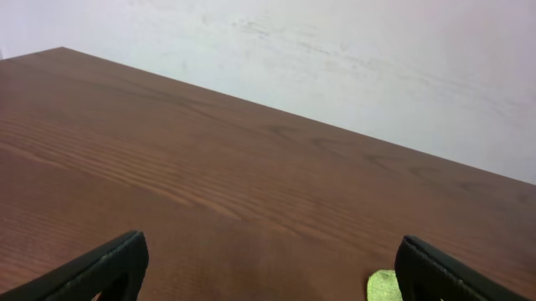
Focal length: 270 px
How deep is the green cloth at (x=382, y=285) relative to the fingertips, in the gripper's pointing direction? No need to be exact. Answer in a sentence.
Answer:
The forward distance from the fingertips along the gripper's pointing direction to the green cloth is 13 cm.
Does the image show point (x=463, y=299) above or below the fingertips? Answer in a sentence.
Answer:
In the image, point (x=463, y=299) is below the fingertips.
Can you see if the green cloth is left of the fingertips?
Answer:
No.
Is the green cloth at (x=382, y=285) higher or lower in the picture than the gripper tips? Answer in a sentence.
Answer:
The green cloth at (x=382, y=285) is lower in the picture.
